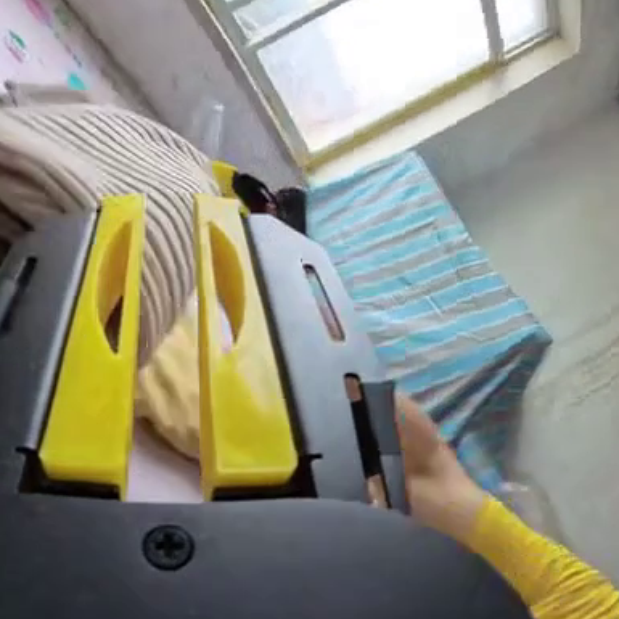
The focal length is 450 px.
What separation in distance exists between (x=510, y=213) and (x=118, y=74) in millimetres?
2678

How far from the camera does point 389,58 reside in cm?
252.4

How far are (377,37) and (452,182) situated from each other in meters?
1.172

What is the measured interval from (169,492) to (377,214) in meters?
1.931

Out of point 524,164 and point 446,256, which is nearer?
point 446,256

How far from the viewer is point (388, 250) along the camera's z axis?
8.040ft

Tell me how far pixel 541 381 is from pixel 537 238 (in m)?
0.936

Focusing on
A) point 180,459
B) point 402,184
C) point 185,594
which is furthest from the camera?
point 402,184

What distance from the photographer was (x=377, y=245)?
2.491 meters

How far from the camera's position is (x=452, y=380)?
2022mm

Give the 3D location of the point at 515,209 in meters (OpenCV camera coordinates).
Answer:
(1.467, -0.606, 3.067)

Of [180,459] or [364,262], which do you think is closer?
[180,459]

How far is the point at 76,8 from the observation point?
1.559m

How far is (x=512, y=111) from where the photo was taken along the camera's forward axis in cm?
277.1

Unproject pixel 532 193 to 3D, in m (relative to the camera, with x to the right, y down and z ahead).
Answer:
(1.620, -0.709, 3.057)

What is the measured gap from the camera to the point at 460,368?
203.3 centimetres

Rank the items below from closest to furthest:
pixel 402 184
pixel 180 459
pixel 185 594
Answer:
pixel 185 594, pixel 180 459, pixel 402 184

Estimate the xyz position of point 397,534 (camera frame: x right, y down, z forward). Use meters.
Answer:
(0.014, 0.032, 0.063)

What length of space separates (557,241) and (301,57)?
2029 millimetres

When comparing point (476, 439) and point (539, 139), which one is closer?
point (476, 439)

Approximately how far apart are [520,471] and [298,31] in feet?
8.258

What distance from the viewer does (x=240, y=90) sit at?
218.9cm

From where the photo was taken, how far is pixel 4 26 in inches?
39.12
